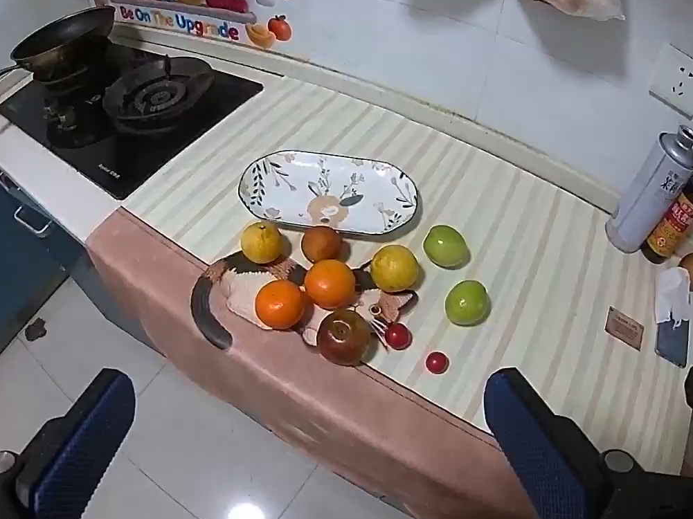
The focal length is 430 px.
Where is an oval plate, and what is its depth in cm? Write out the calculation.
Location: (361, 196)
Edge pixels: (239, 181), (417, 203)
Apparent span = √((417 − 239)² + (203 − 181)²) = 179 px
Physical span ≈ 28.4 cm
Distance from the camera = focal length × physical span / apparent span = 430 × 28.4 / 179 = 68.2 cm
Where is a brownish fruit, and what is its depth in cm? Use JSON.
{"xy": [322, 243], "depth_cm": 56.8}
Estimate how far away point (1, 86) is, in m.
1.00
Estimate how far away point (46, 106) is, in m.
0.84
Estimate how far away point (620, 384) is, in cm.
46.3
